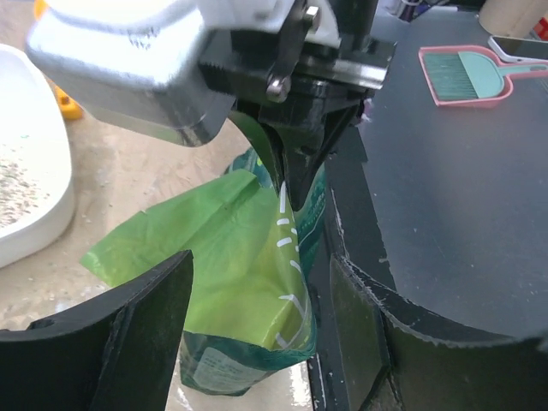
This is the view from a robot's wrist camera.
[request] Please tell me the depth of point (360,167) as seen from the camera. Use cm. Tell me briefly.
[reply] Estimated at 45.8 cm.
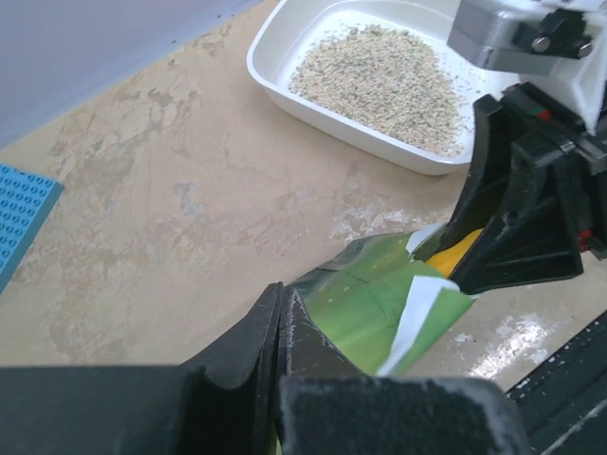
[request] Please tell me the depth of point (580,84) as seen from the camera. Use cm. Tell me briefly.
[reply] Estimated at 16.2 cm.
